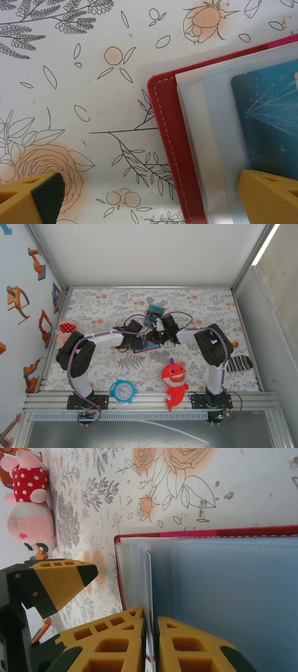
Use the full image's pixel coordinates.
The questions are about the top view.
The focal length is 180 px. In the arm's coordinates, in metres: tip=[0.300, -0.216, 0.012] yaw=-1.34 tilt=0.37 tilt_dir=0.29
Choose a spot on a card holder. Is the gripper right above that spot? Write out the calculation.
Card holder: at (166, 135)
Spot straight below the gripper: (151, 175)
Gap right in the picture ≈ 0.007 m
Gap up in the picture ≈ 0.023 m
Picture right, in the arm's axes = (cos(yaw), sin(yaw)) = (cos(-1.34), sin(-1.34)) = (0.229, -0.973)
Picture up, in the arm's axes = (-sin(yaw), cos(yaw)) = (0.973, 0.229)
Move = gap right × picture right + gap up × picture up = 0.007 × (0.229, -0.973) + 0.023 × (0.973, 0.229) = (0.024, -0.002) m
Goal = tip + move = (0.300, -0.216) + (0.024, -0.002) = (0.324, -0.218) m
Distance to move = √(0.024² + (-0.002)²) = 0.024 m
Lined up (within 0.02 m)? 0.024 ≥ 0.02, so no
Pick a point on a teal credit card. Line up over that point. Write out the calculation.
Teal credit card: at (272, 112)
Spot straight below the gripper: (151, 175)
Gap right in the picture ≈ 0.057 m
Gap up in the picture ≈ 0.035 m
Picture right, in the arm's axes = (cos(yaw), sin(yaw)) = (cos(-1.34), sin(-1.34)) = (0.229, -0.973)
Picture up, in the arm's axes = (-sin(yaw), cos(yaw)) = (0.973, 0.229)
Move = gap right × picture right + gap up × picture up = 0.057 × (0.229, -0.973) + 0.035 × (0.973, 0.229) = (0.047, -0.047) m
Goal = tip + move = (0.300, -0.216) + (0.047, -0.047) = (0.347, -0.263) m
Distance to move = √(0.047² + (-0.047)²) = 0.066 m
Already lined up (within 0.02 m)? 0.066 ≥ 0.02, so no
